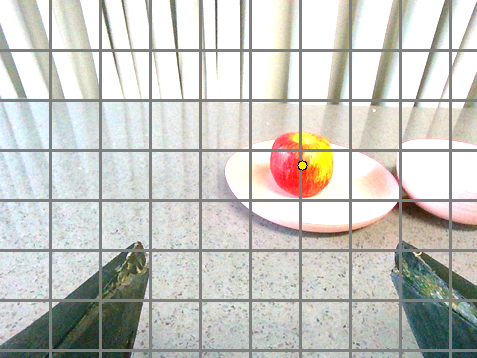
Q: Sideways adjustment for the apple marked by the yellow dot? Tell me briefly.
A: 5.8 cm right or so.
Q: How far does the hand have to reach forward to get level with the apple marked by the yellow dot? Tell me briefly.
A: Close to 20.0 cm.
